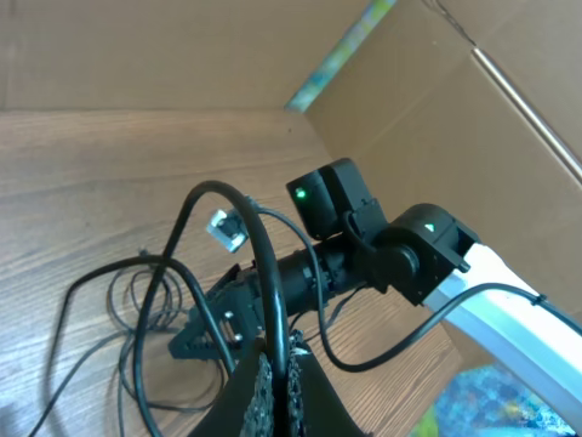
> Locate a cardboard wall and estimate the distance from the camera (cm).
(526,135), 81 cm
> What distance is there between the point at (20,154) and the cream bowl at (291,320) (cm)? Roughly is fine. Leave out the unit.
not in view
